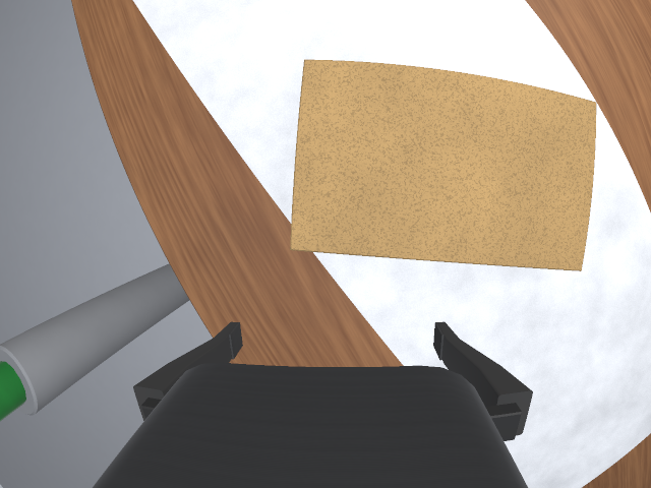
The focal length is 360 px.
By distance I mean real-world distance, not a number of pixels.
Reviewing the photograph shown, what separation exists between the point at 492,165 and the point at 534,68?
0.309 ft

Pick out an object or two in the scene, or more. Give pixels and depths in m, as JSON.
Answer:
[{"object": "box", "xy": [440, 167], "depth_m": 0.184}]

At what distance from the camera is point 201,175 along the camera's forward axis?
0.24 m

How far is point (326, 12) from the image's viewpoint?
0.683 ft

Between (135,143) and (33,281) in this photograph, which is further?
(33,281)

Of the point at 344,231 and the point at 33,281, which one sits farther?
the point at 33,281

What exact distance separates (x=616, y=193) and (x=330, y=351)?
246 millimetres

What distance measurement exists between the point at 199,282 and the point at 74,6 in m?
0.29

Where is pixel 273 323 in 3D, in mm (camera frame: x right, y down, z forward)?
(-38, 56, 249)

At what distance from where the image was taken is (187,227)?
0.802 feet

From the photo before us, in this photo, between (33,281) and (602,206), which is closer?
(602,206)

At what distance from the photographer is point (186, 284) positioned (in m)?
0.25

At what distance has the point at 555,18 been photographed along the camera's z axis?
187 mm

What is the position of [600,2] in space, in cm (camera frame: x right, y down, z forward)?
(21.2, -19.5, 17.6)

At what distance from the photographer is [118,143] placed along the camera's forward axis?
241 mm

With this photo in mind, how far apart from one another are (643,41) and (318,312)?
34.6 cm

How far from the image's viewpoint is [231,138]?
23.0cm

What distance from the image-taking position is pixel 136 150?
0.24 m
